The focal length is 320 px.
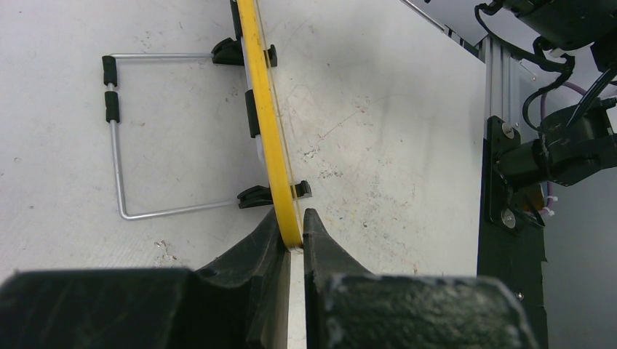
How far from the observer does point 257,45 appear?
10.6cm

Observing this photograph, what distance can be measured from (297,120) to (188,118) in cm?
11.9

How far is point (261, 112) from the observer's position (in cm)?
10.2

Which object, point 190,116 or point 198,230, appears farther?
point 190,116

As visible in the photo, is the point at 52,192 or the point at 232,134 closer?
the point at 52,192

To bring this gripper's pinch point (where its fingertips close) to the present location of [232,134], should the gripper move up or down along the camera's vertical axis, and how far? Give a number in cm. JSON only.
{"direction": "up", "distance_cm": 6.2}

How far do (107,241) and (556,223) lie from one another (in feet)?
2.04

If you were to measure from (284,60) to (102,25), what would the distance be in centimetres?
18.8

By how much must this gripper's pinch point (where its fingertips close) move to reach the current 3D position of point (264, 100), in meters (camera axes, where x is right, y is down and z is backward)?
(-0.009, -0.042, 0.047)

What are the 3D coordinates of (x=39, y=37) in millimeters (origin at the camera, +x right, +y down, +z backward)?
(-231, -122, -269)

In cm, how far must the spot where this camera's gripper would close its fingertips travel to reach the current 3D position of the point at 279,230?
3.7

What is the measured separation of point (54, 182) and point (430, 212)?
39.2 centimetres

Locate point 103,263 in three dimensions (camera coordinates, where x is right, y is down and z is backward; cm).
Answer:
(-15.6, 6.6, -24.0)

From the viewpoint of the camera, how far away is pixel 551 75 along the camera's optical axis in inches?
25.22

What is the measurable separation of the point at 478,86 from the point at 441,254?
33.0cm

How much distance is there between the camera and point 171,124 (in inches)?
11.65

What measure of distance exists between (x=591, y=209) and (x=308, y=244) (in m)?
0.70

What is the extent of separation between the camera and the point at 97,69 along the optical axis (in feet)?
0.93

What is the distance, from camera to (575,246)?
51.1 cm

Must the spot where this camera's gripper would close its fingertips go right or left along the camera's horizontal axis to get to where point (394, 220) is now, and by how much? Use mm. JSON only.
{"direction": "right", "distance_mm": 110}

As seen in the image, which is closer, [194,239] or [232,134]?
[194,239]

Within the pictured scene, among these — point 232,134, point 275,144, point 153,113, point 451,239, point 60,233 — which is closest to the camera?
point 275,144

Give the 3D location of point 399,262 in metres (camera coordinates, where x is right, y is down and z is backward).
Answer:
(0.106, 0.096, -0.358)

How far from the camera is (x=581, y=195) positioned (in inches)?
22.37

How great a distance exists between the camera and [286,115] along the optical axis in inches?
13.94

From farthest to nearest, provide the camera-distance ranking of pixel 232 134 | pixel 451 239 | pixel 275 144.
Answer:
pixel 451 239
pixel 232 134
pixel 275 144

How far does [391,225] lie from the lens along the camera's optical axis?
37.0 centimetres
